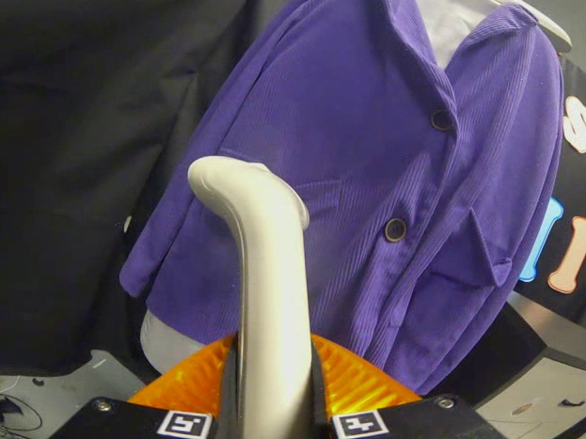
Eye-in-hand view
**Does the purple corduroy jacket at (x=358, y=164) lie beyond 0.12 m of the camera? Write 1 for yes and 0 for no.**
1

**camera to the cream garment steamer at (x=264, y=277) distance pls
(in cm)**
about 12.8 cm

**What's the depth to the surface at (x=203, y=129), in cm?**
about 30.3 cm

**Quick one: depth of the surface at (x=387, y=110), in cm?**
about 25.1 cm

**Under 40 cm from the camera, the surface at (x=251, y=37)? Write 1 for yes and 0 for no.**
0

